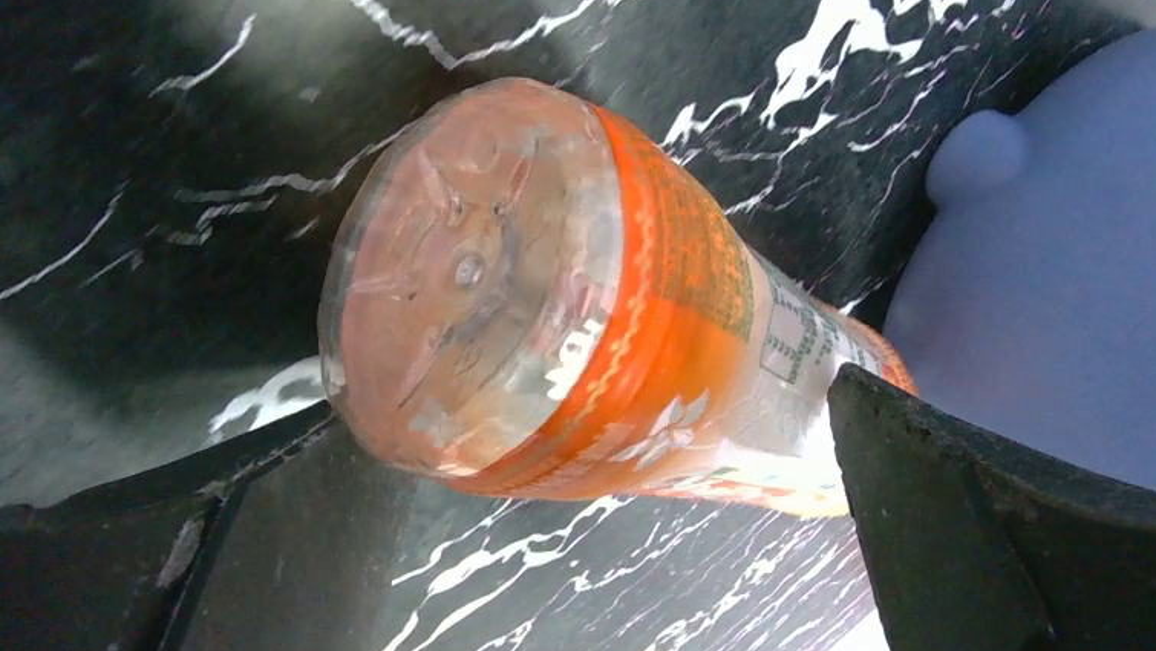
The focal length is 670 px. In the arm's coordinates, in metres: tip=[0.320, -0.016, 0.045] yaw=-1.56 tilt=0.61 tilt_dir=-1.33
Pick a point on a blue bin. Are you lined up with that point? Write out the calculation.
Blue bin: at (1132, 273)
Where the gripper would land if lowered straight down: (628, 377)
Error right in the picture: about 0.135 m
Error up in the picture: about -0.002 m
Picture right, in the arm's axes = (cos(yaw), sin(yaw)) = (cos(-1.56), sin(-1.56)) = (0.011, -1.000)
Picture up, in the arm's axes = (-sin(yaw), cos(yaw)) = (1.000, 0.011)
Move = error right * picture right + error up * picture up = 0.135 * (0.011, -1.000) + (-0.002) * (1.000, 0.011) = (-0.001, -0.135) m
Target = tip + move = (0.320, -0.016) + (-0.001, -0.135) = (0.319, -0.151) m
Distance to move = sqrt((-0.001)^2 + (-0.135)^2) = 0.135 m
Lined up (within 0.02 m)? 0.135 >= 0.02, so no
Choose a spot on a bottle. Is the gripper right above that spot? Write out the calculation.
Bottle: at (504, 288)
Where the gripper would land if lowered straight down: (628, 377)
Error right in the picture: about -0.029 m
Error up in the picture: about 0.051 m
Picture right, in the arm's axes = (cos(yaw), sin(yaw)) = (cos(-1.56), sin(-1.56)) = (0.011, -1.000)
Picture up, in the arm's axes = (-sin(yaw), cos(yaw)) = (1.000, 0.011)
Move = error right * picture right + error up * picture up = -0.029 * (0.011, -1.000) + 0.051 * (1.000, 0.011) = (0.051, 0.030) m
Target = tip + move = (0.320, -0.016) + (0.051, 0.030) = (0.371, 0.014) m
Distance to move = sqrt(0.051^2 + 0.030^2) = 0.059 m
Lined up (within 0.02 m)? 0.059 >= 0.02, so no
